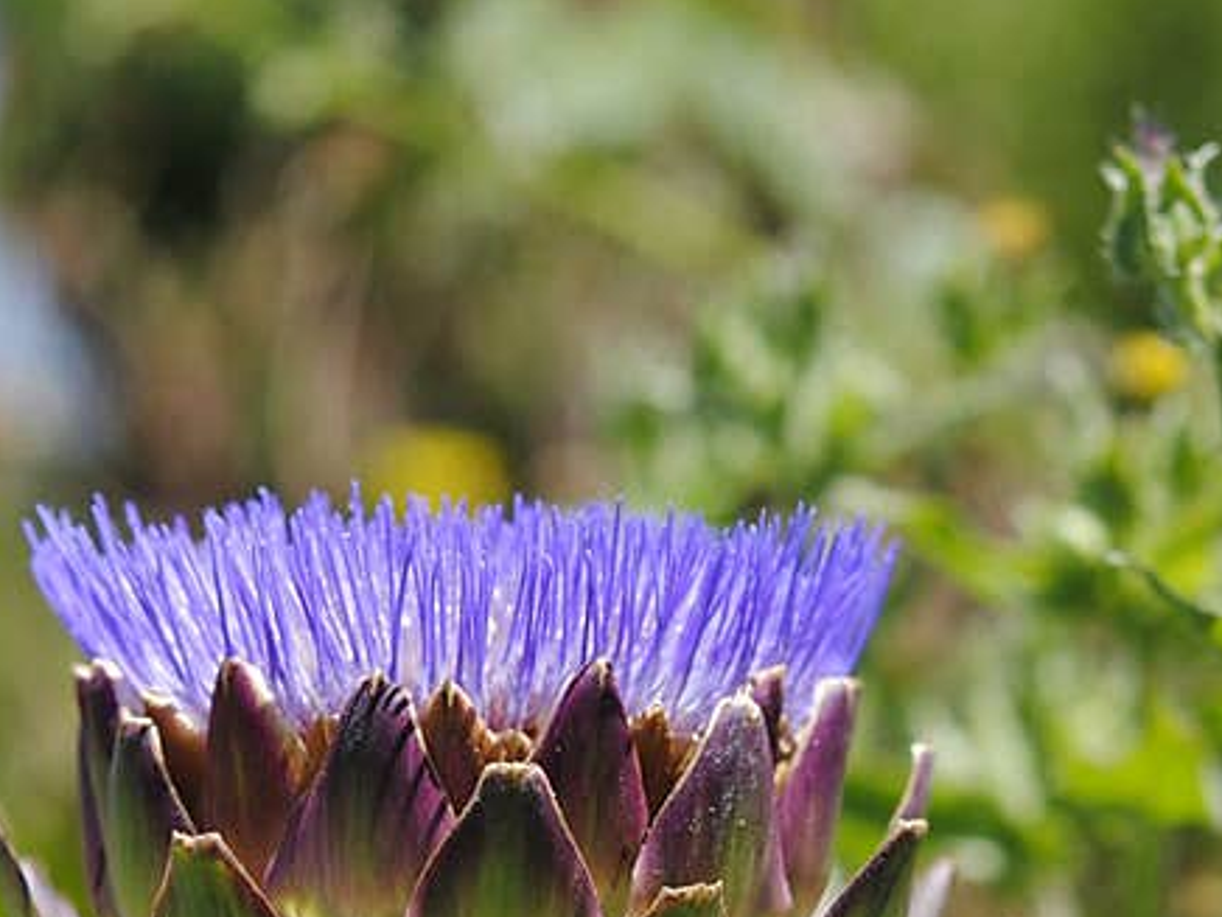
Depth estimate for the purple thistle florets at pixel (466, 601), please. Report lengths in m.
I'd estimate 0.384 m.
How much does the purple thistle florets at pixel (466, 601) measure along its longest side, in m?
My estimate is 0.086 m.
